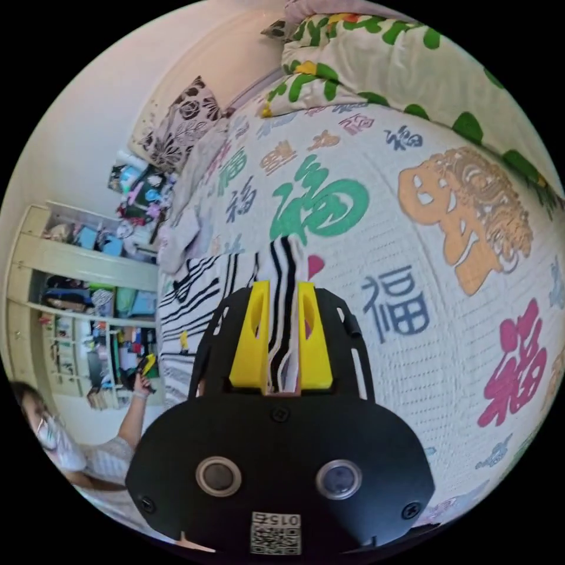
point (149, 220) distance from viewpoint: 46.3 inches
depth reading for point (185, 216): 17.8 inches
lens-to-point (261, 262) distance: 9.7 inches
